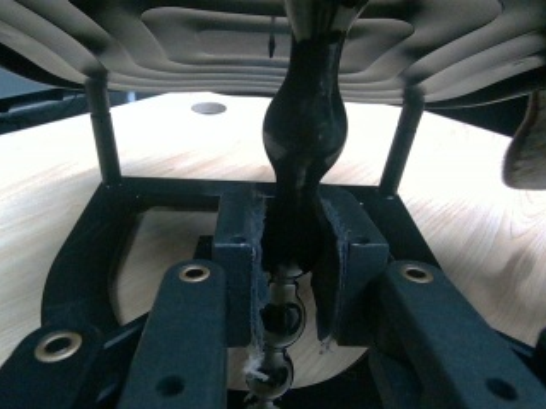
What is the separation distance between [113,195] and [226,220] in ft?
0.812

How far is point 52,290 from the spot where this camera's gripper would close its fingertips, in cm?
17.9

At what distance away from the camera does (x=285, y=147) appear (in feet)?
0.262

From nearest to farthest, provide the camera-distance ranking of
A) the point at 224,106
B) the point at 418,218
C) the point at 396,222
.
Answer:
the point at 396,222
the point at 418,218
the point at 224,106

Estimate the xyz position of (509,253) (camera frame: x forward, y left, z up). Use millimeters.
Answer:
(310, -190, -39)

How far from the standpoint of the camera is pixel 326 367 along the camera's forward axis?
211 mm

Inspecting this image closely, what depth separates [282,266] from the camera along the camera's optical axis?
0.307 ft

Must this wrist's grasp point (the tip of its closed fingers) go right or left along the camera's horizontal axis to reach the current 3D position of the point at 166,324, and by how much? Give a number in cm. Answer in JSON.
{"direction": "left", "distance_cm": 2.0}

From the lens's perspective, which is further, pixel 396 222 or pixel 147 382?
pixel 396 222

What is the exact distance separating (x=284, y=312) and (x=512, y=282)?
25.6 centimetres

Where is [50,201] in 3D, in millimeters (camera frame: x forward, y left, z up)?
(311, 195, 2)

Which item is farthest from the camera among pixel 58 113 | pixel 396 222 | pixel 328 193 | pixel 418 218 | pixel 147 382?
pixel 58 113

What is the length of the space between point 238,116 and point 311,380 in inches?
14.77

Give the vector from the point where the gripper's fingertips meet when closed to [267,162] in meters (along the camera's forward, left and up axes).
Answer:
(0.287, 0.009, 0.053)

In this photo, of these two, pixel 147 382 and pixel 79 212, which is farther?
pixel 79 212

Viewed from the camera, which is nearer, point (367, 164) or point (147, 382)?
point (147, 382)

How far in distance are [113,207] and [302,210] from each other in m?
0.246

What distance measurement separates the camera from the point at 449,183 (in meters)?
0.398

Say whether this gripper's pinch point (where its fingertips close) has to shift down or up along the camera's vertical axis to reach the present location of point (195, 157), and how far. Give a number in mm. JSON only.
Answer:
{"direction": "up", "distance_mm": 59}

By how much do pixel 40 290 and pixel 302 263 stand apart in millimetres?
217

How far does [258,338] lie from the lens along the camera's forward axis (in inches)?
3.54

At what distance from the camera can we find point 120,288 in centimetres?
24.1

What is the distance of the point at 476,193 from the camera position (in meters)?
0.385

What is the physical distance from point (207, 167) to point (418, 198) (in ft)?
0.696

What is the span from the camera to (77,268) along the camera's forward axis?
23.6 cm

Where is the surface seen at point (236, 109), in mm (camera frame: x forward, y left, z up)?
(520, 53, 133)

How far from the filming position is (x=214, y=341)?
56 mm
